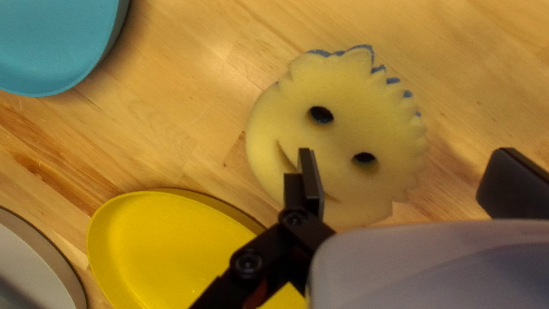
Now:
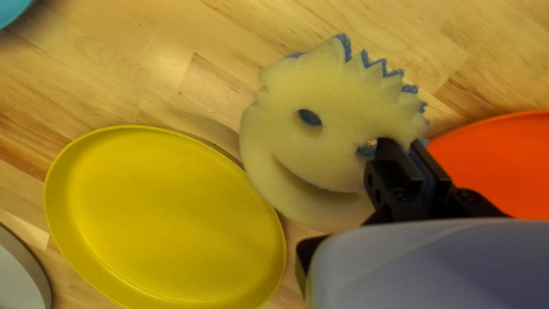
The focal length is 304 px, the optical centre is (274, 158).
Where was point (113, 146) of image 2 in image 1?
[154, 200]
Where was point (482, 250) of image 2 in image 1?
on the gripper
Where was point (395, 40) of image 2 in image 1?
[471, 155]
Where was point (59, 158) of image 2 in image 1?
[104, 207]
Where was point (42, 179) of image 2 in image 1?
[88, 214]
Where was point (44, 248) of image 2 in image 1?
[84, 268]
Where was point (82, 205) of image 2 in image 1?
[121, 243]
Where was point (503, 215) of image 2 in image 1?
on the gripper
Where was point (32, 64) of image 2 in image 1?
[87, 116]
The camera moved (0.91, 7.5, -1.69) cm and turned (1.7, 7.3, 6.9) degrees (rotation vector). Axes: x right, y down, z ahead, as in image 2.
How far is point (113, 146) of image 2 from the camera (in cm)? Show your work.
Same point in image 1: (154, 200)
Lens distortion: small
Corrected for the turn = (154, 200) rotated by (-1.7, -7.3, -6.9) degrees = (113, 230)
Shift in y = 230 - 146 = 84 px
Pixels from centre = 230 - 158 = 72 px
Depth = (focal length * move down - pixels from centre * move ahead) / shift = (304 * 7.5 - 72 * (-1.69)) / 84 = (2280 - (-121.68)) / 84 = 2401.68 / 84 = 28.6 cm
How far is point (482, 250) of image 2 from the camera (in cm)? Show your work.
Same point in image 1: it moves with the camera, so can't triangulate
Estimated depth: about 7.0 cm
